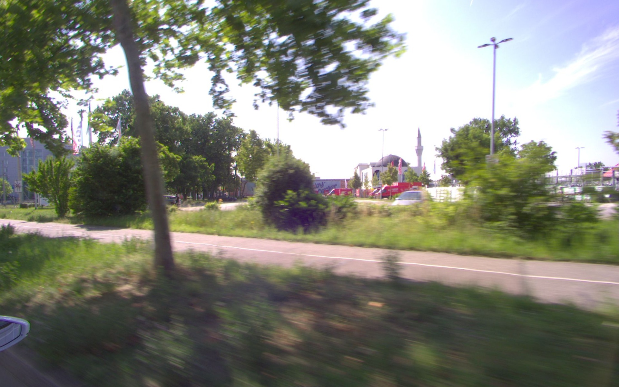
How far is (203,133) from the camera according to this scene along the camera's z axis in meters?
79.4

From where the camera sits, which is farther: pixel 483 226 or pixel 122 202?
pixel 122 202

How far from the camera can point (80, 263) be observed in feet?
19.9

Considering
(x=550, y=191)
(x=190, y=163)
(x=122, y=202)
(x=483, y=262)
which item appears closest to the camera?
(x=483, y=262)

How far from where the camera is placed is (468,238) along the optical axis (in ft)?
27.4

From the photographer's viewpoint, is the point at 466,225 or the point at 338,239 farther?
the point at 338,239

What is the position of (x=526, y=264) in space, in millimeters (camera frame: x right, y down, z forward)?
(4795, 1378, 7013)

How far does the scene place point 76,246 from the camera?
24.9 feet

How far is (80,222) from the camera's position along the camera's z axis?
1948 cm

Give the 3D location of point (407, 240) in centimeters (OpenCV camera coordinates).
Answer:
(281, 113, 914)

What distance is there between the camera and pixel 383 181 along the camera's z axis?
51773 mm

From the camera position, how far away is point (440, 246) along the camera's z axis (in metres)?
8.56

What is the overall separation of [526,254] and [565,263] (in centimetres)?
73

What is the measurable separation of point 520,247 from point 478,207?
5.89 feet

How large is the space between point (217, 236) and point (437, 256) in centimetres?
820

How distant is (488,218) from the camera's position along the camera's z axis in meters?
9.45

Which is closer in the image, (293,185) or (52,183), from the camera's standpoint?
(293,185)

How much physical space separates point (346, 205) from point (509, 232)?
19.0 feet

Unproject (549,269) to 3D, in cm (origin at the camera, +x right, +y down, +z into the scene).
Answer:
(482, 135, 636)

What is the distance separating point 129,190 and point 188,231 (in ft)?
26.8

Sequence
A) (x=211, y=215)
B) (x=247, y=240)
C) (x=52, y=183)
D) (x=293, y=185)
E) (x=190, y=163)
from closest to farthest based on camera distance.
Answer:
(x=247, y=240) < (x=293, y=185) < (x=211, y=215) < (x=52, y=183) < (x=190, y=163)

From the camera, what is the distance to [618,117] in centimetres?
1282

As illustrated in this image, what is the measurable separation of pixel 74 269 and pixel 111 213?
1621 cm
